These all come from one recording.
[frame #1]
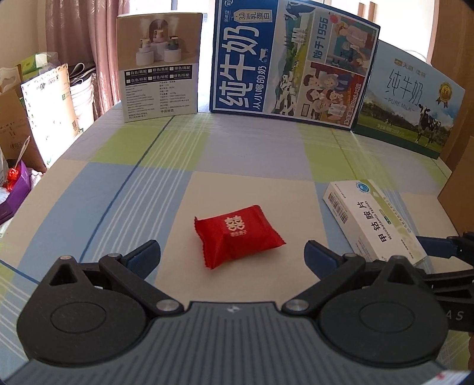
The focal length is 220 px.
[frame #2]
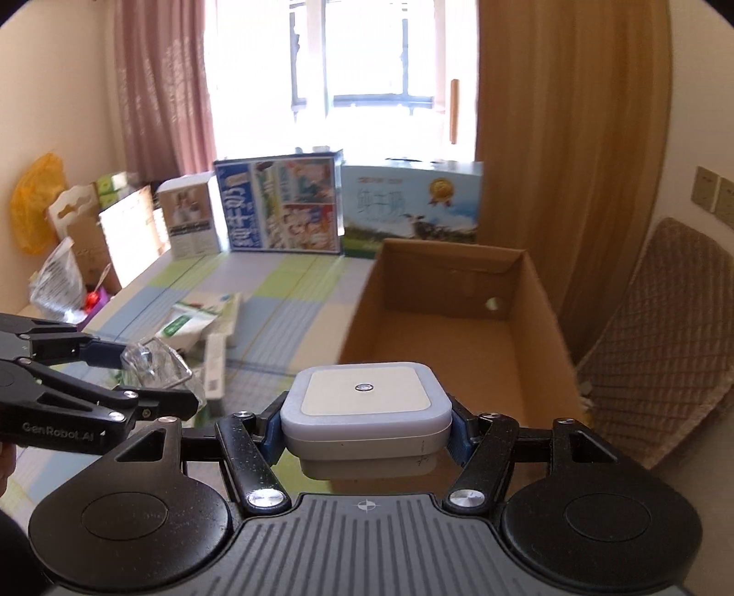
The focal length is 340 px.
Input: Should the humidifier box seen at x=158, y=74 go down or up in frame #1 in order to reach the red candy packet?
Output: Down
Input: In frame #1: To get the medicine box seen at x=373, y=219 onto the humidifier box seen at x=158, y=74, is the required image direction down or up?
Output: Up
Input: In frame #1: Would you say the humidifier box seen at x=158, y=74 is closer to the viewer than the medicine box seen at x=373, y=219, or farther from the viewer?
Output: Farther
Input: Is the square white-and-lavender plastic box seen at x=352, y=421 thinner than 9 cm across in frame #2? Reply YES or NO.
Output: YES
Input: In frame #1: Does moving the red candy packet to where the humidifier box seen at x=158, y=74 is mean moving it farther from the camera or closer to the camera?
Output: Farther
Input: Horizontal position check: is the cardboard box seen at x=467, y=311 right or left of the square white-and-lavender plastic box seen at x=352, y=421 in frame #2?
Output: Right
